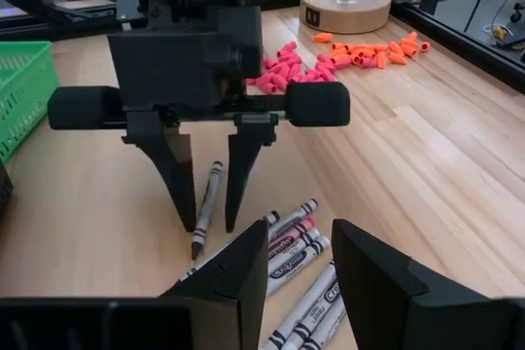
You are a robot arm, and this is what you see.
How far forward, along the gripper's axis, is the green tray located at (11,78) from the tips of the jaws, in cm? 20.1 cm.
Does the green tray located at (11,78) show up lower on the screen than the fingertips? No.
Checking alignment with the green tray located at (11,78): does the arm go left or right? Left.
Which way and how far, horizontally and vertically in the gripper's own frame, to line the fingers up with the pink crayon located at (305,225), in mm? Right 13 mm, then down 59 mm.
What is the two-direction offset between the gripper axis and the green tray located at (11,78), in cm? Left 24.9 cm, then up 4.0 cm.
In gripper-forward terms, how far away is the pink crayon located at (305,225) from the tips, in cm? 10.9 cm.
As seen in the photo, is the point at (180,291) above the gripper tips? No.
